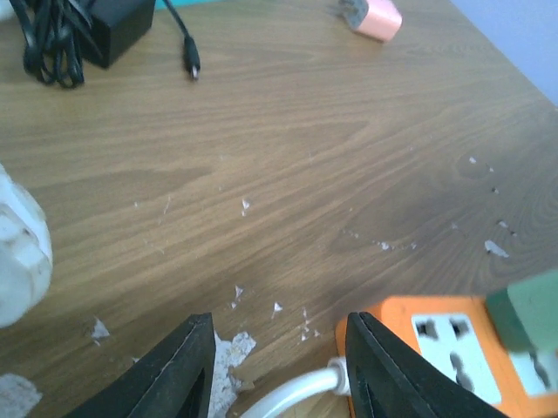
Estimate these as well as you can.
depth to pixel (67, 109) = 14.9 cm
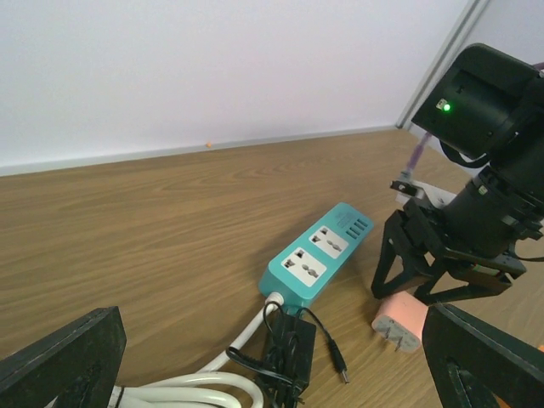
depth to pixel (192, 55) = 38.3 cm
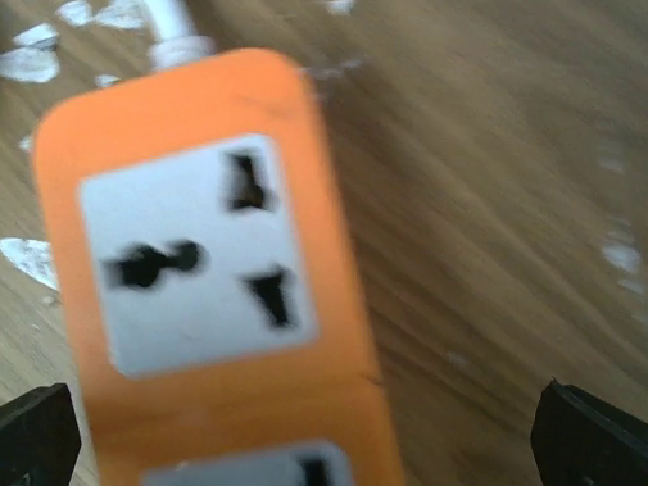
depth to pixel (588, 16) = 10.4 cm
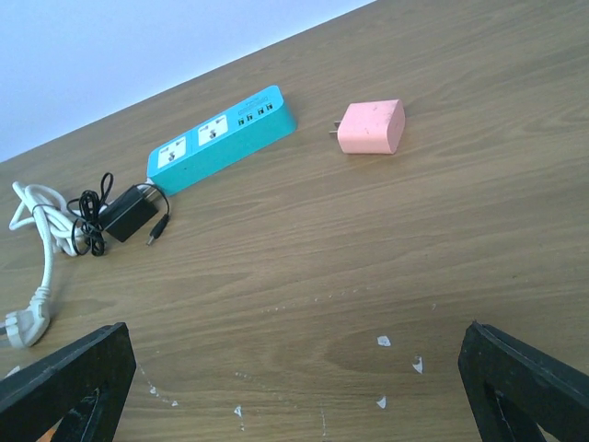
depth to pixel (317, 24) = 51.2 cm
